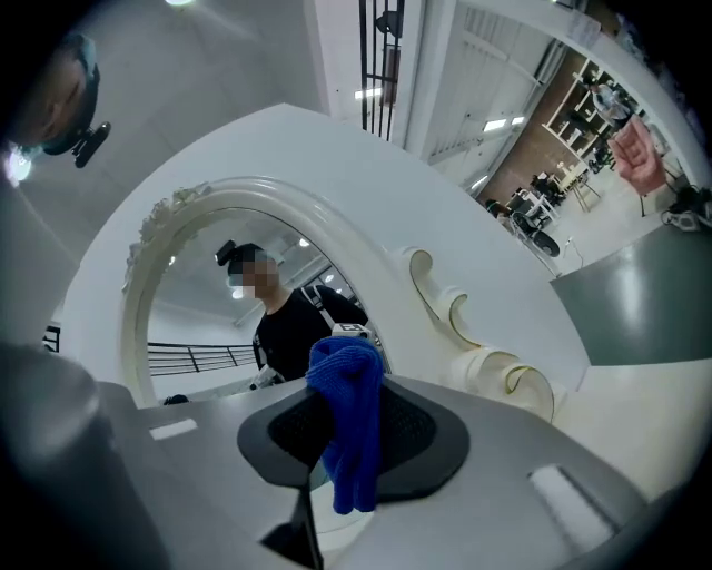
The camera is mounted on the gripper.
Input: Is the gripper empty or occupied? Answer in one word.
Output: Occupied
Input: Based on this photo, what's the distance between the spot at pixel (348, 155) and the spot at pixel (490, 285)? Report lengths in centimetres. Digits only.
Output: 32.6
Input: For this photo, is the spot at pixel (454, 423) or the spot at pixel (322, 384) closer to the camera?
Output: spot at pixel (454, 423)
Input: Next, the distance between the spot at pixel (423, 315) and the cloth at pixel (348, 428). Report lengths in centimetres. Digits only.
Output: 11.4
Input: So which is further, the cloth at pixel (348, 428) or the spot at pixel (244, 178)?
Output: spot at pixel (244, 178)
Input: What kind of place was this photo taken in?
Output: It is a large, bright indoor room with white walls and furniture in the background.
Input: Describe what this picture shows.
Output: A gripper holds a blue cloth in front of an ornate white-framed mirror that reflects a person in a black top and cap, with a pink chair and other furniture in the room behind.
